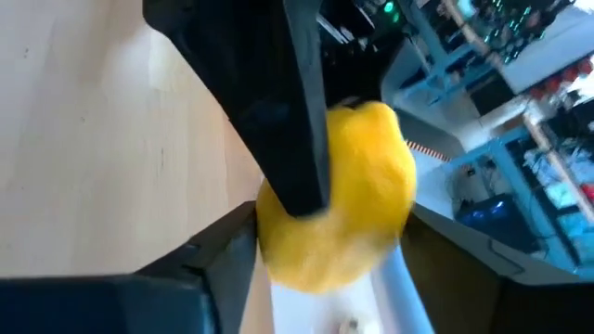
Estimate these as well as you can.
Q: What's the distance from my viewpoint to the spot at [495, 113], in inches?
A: About 143.8 in.
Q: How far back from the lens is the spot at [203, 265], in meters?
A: About 0.063 m.
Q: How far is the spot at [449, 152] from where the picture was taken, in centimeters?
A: About 338.4 cm.
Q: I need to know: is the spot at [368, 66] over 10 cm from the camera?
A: Yes.
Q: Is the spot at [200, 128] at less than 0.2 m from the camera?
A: No.
